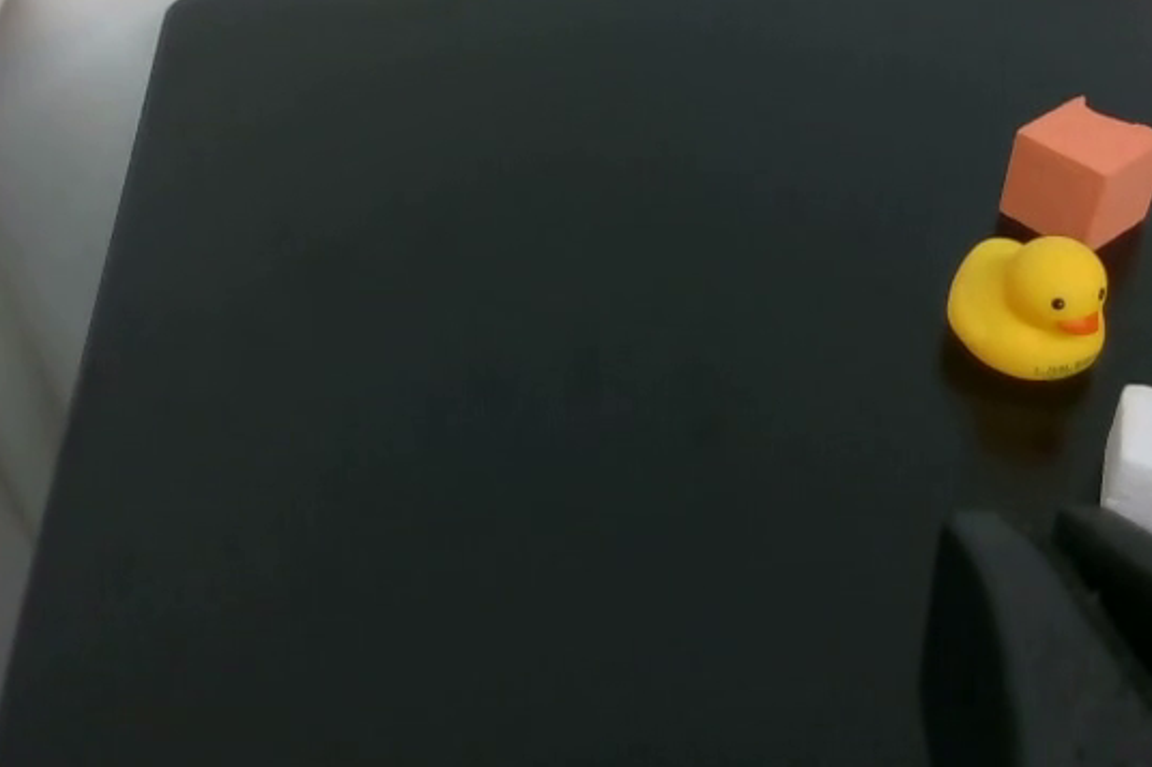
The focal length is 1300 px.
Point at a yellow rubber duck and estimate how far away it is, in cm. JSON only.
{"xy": [1026, 304], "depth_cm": 41.9}
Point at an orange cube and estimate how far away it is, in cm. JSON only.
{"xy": [1082, 164], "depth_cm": 46.2}
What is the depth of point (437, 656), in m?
0.358
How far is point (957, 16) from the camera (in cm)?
61.6
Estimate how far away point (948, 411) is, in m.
0.419
